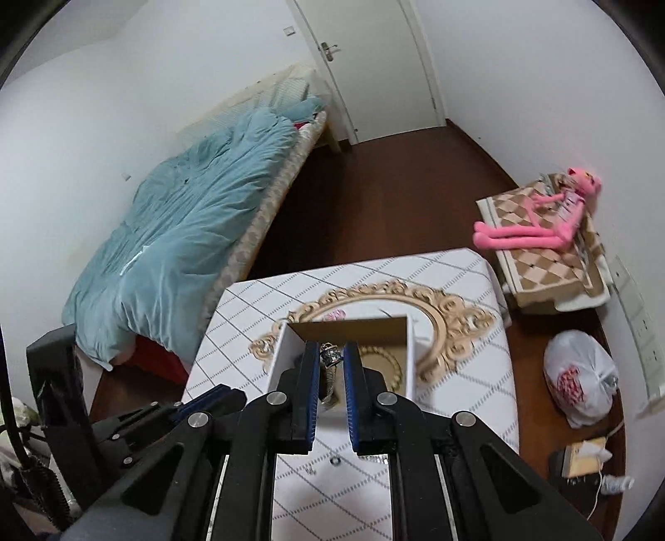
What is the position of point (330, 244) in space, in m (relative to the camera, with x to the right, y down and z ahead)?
(-0.003, -0.196, 1.305)

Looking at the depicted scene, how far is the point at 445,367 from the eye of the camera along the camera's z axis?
30.9cm

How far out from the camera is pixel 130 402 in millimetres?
1044

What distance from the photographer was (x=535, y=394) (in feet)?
1.710

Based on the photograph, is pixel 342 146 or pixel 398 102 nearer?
pixel 398 102

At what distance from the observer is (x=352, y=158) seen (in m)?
1.970

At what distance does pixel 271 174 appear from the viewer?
93.2 centimetres

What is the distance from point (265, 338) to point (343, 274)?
0.191m

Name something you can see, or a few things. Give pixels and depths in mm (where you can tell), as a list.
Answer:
- box (410, 358): 266 mm
- silver necklace (329, 375)

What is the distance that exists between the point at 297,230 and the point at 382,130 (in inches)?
55.42

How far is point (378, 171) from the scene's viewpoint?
1661mm

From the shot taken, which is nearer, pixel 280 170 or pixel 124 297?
pixel 124 297

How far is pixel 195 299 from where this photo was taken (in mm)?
532

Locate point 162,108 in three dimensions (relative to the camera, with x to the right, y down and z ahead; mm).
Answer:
(-1760, -1814, 1771)

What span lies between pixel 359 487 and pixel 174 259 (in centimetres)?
57.9

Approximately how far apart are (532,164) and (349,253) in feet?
3.191

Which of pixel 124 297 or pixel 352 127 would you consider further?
pixel 352 127

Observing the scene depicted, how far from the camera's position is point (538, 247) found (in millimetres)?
585
